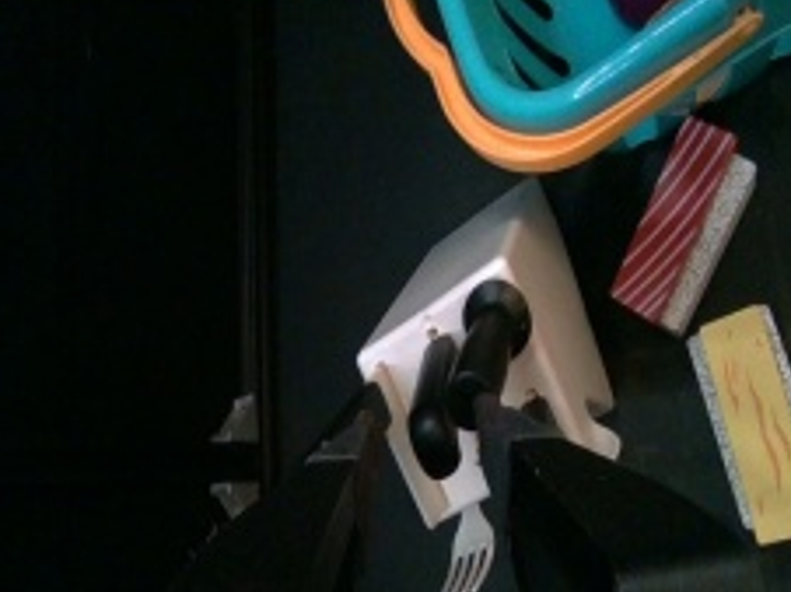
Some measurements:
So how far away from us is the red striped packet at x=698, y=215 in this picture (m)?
0.260 m from the camera.

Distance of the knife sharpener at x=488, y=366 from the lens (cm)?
It's about 16.2 cm away.

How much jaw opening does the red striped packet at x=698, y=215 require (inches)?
Just about 1.5 in.

